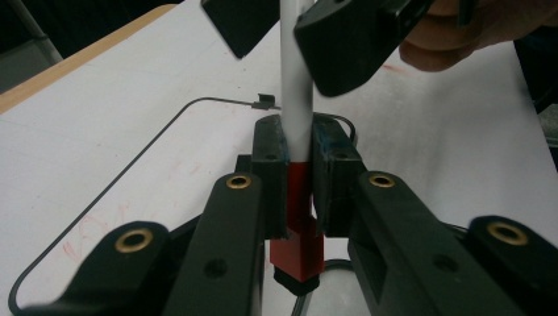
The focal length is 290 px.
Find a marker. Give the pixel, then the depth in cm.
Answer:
(294, 86), 8.6 cm

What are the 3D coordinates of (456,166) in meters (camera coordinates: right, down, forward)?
(0.122, 0.006, 0.196)

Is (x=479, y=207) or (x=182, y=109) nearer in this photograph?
(x=479, y=207)

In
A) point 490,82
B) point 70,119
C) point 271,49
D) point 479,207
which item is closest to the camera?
point 479,207

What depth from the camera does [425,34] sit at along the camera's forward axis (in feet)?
0.376

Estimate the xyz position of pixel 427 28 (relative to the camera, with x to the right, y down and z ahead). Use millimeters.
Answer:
(59, -52, 113)

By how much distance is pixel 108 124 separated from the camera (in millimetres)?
275

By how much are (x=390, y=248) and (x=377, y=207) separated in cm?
1.1

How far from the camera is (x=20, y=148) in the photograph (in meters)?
0.261

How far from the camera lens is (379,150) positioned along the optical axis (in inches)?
8.40

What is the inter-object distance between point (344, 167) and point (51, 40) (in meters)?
1.671

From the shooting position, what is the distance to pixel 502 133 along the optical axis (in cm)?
21.4

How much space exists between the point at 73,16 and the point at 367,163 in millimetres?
1556

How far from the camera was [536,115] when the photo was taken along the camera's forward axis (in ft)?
0.739

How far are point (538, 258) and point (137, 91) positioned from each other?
1.131ft

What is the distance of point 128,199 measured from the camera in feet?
0.655

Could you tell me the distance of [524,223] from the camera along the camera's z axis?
162mm
